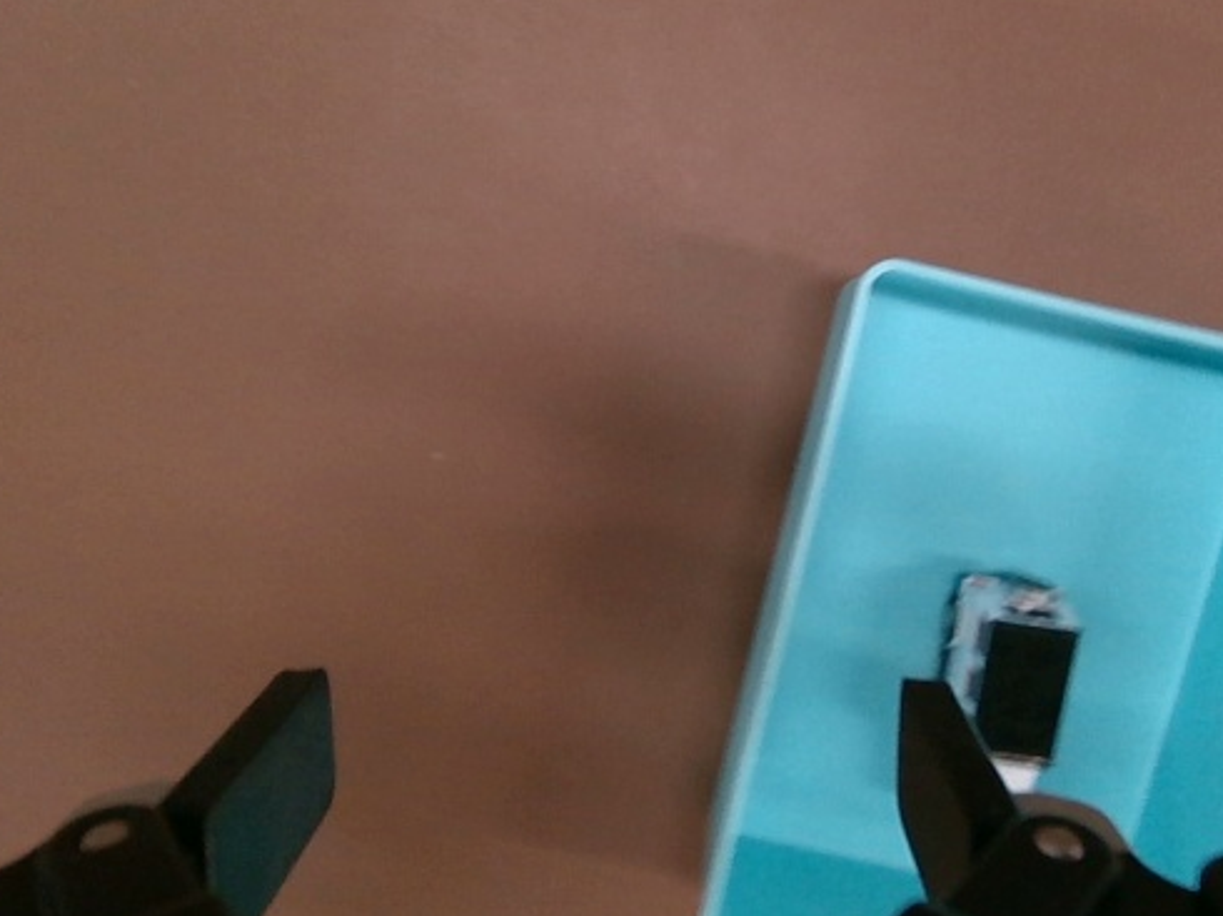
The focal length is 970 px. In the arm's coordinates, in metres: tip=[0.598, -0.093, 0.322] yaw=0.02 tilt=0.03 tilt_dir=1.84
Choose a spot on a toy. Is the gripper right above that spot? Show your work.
Toy: pixel (1019, 667)
Spot straight below the gripper: (665, 415)
Gap right in the picture ≈ 0.163 m
Gap up in the picture ≈ -0.112 m
Picture right, in the arm's axes = (cos(yaw), sin(yaw)) = (cos(0.02), sin(0.02)) = (1.000, 0.020)
Picture up, in the arm's axes = (-sin(yaw), cos(yaw)) = (-0.020, 1.000)
Move = gap right × picture right + gap up × picture up = 0.163 × (1.000, 0.020) + (-0.112) × (-0.020, 1.000) = (0.165, -0.109) m
New position = tip + move = (0.598, -0.093) + (0.165, -0.109) = (0.763, -0.202) m
Distance to move = √(0.165² + (-0.109)²) = 0.198 m
Lined up (within 0.02 m)? 0.198 ≥ 0.02, so no
